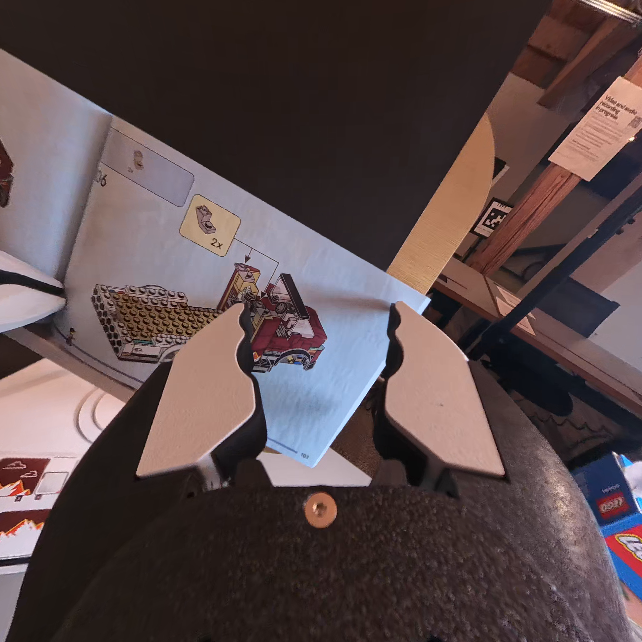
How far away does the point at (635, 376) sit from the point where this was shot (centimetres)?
142.2 centimetres

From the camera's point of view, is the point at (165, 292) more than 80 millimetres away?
yes

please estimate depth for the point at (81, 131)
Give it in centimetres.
13.4 centimetres

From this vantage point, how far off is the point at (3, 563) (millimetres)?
191 millimetres

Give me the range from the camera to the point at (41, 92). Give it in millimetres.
129 millimetres

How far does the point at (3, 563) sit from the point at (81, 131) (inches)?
11.5 inches

